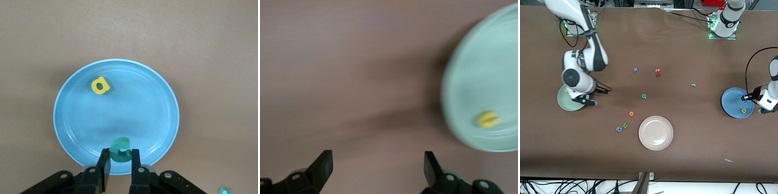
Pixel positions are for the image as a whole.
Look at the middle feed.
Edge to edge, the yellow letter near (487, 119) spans 3.1 centimetres.
